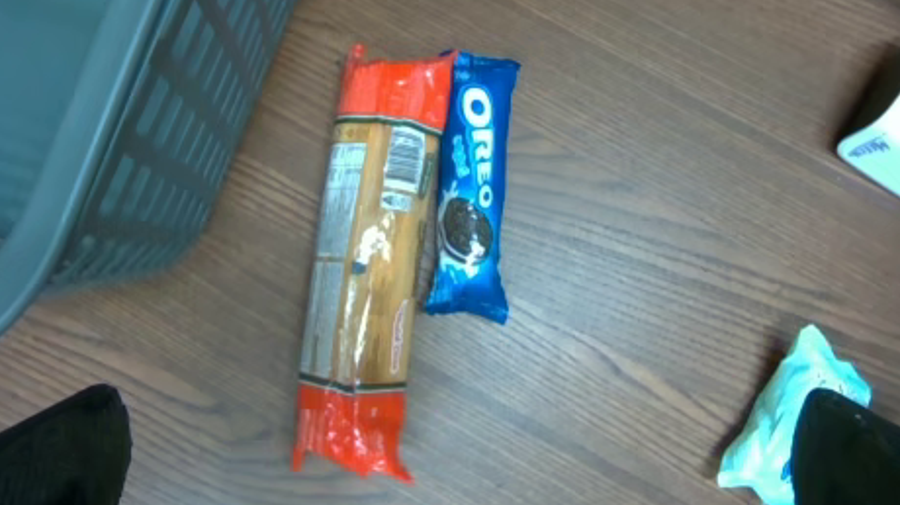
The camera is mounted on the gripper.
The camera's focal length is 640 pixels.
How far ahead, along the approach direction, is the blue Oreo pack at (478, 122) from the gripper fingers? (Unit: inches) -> 14.2 inches
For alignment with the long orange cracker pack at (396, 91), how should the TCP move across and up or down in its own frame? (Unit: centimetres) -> Left: 4.0 centimetres, down: 5.5 centimetres
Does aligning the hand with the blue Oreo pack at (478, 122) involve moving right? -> Yes
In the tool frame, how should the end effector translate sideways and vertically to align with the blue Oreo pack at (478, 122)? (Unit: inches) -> Right: 0.7 inches, down: 3.1 inches
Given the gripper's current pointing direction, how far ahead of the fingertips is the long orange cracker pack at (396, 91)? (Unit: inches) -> 14.2 inches
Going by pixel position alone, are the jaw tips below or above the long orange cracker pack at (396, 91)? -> Below
